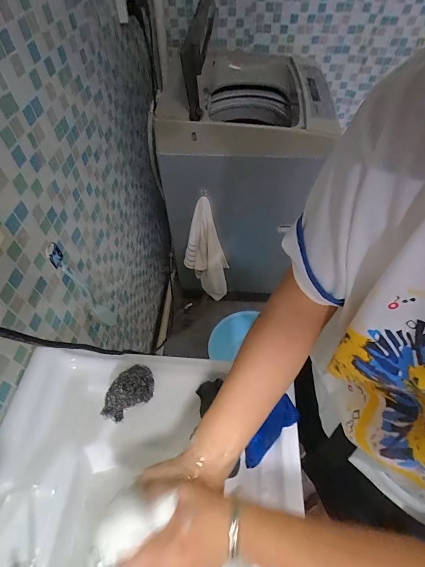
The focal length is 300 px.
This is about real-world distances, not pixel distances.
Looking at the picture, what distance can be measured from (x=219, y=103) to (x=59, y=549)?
4.405 feet

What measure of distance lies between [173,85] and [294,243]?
932 mm

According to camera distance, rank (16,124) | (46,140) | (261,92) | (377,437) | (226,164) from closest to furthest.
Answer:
1. (377,437)
2. (16,124)
3. (46,140)
4. (226,164)
5. (261,92)

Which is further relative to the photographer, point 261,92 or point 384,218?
point 261,92

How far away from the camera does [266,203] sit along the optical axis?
1101mm

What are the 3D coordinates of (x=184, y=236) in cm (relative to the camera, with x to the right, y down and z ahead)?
(-10.6, -17.7, 114.5)

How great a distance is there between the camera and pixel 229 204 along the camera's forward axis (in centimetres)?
106.2

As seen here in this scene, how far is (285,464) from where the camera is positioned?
18.10 inches

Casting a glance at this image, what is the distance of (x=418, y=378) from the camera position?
10.11 inches

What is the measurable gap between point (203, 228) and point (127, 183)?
0.987 ft

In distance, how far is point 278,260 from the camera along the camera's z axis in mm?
1352

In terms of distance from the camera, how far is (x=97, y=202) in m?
0.789

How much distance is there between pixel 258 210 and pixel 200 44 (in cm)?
52.0

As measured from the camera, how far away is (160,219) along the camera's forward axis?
1372mm

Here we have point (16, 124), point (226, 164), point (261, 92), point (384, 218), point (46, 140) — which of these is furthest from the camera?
point (261, 92)

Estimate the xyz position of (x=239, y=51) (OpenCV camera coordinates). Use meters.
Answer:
(0.101, -0.863, 1.127)

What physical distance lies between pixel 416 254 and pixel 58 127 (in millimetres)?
660

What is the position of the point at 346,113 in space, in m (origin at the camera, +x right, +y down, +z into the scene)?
(0.569, -0.721, 1.291)

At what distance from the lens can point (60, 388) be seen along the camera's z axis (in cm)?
53.0

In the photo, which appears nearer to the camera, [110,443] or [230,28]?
[110,443]

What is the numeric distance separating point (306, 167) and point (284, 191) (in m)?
0.106

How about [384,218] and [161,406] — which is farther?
[161,406]

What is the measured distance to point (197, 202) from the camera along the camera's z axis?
1.052m
